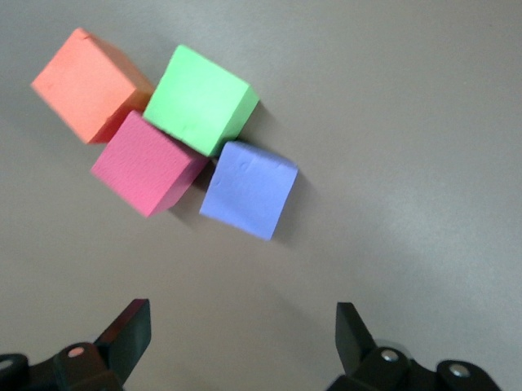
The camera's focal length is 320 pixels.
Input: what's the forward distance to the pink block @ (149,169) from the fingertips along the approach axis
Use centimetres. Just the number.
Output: 9
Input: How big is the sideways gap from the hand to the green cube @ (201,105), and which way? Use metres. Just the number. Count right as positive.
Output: -0.04
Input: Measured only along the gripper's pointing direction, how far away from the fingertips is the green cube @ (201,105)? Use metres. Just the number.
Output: 0.08
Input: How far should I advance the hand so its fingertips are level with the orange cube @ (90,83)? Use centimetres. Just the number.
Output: 9
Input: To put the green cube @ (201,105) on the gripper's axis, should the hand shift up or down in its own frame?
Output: up
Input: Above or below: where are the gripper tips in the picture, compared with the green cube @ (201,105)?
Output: below
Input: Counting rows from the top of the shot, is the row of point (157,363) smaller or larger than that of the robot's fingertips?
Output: larger
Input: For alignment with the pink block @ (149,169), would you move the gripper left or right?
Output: left
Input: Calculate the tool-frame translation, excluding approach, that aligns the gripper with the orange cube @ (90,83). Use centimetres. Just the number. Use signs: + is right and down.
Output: -12, -14
